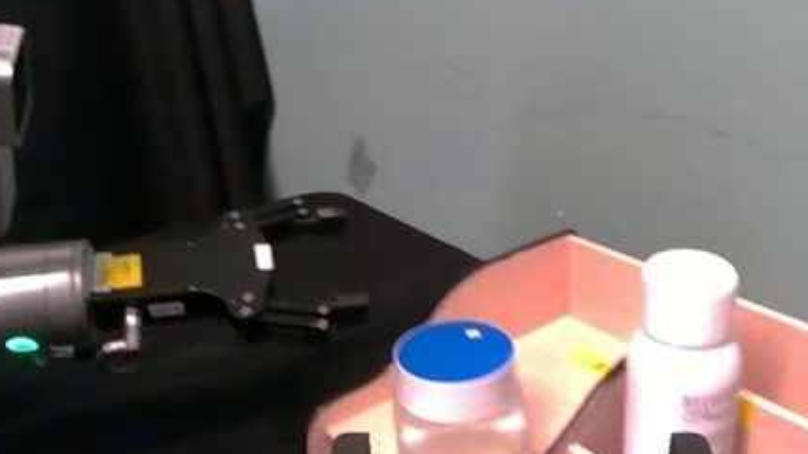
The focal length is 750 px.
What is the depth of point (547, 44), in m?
0.61
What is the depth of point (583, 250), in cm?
44.1
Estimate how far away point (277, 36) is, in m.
0.98
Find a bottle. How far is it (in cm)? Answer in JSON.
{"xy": [685, 362], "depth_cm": 27.5}
